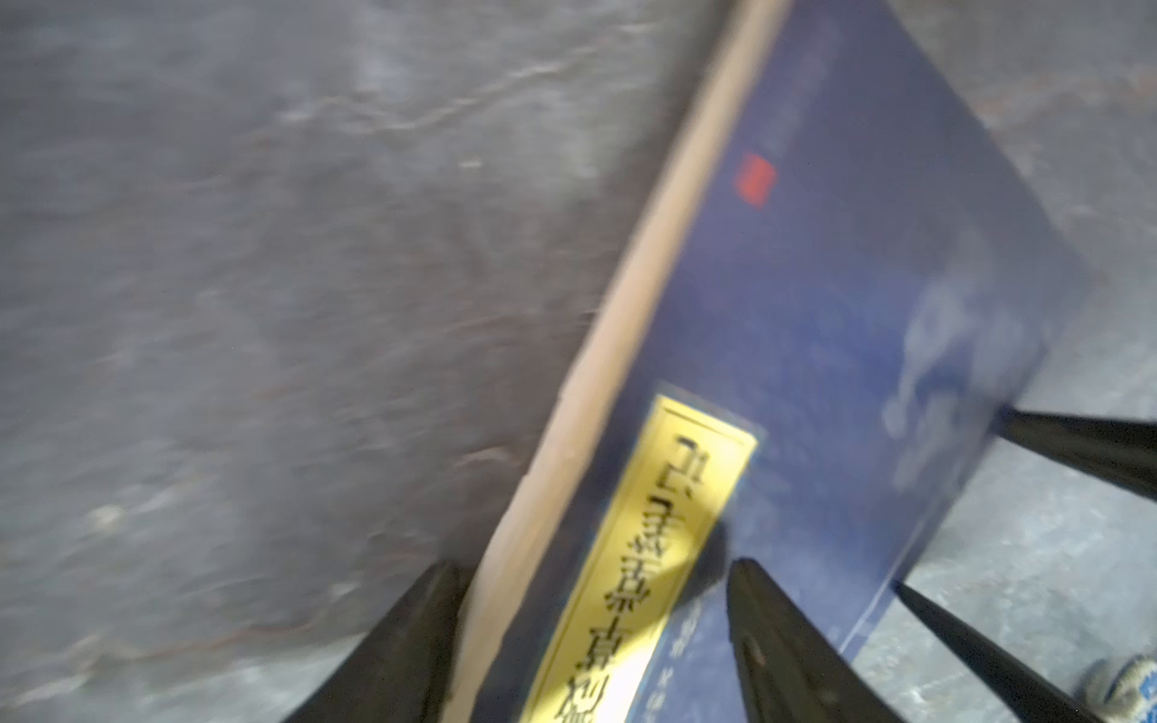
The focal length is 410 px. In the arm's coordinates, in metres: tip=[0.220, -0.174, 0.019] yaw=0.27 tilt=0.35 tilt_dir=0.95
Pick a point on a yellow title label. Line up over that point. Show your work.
Yellow title label: pixel (651, 532)
Where the gripper would land: (582, 591)
Offset right in the image ≈ 0.015 m
Offset up in the image ≈ 0.013 m
Image right, in the arm's axes = (cos(yaw), sin(yaw)) = (cos(0.27), sin(0.27)) = (0.964, 0.267)
Image up, in the arm's axes = (-sin(yaw), cos(yaw)) = (-0.267, 0.964)
Move = offset right × image right + offset up × image up = 0.015 × (0.964, 0.267) + 0.013 × (-0.267, 0.964) = (0.011, 0.017) m
New position = tip + move = (0.220, -0.174) + (0.011, 0.017) = (0.231, -0.157) m
Distance to move = √(0.011² + 0.017²) = 0.02025 m
Lined up before the move (within 0.02 m)? 0.02025 ≥ 0.02, so no
